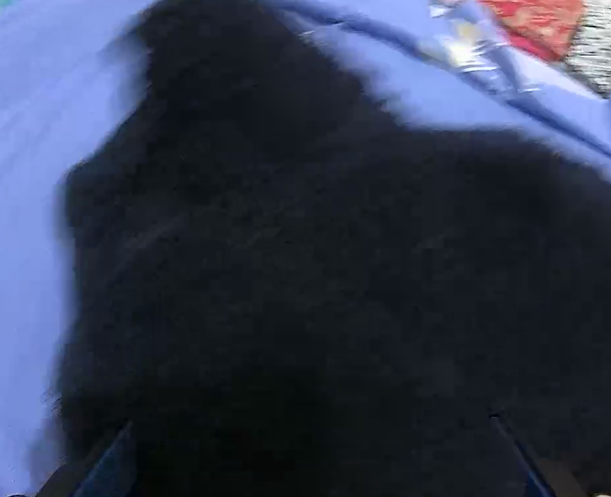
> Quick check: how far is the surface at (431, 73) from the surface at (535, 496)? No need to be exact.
17 inches
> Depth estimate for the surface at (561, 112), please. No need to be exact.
17 inches
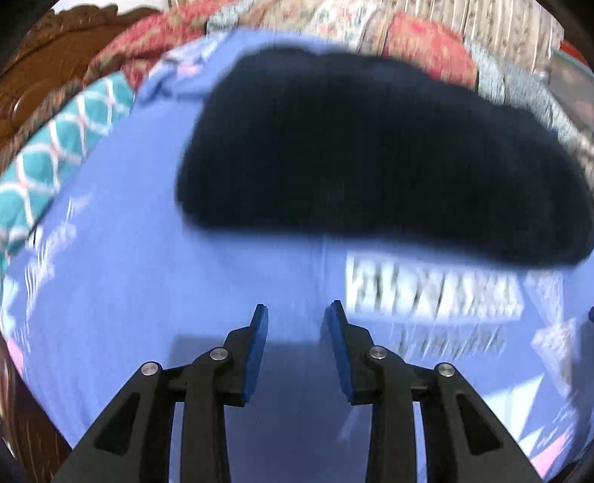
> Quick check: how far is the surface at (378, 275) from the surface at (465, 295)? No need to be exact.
3 inches
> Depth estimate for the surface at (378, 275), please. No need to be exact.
6 inches
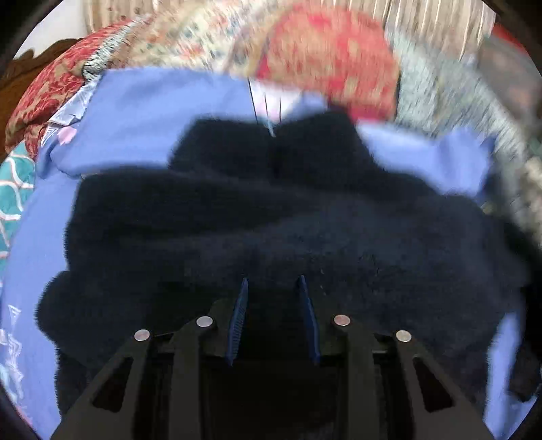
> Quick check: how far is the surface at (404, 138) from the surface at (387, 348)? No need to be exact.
14 inches
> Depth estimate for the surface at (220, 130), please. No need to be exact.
8 inches
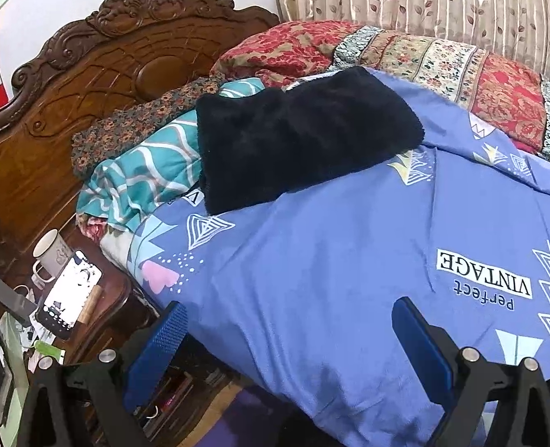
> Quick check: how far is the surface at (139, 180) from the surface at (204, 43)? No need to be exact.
31 inches
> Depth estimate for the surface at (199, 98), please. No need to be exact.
18 inches
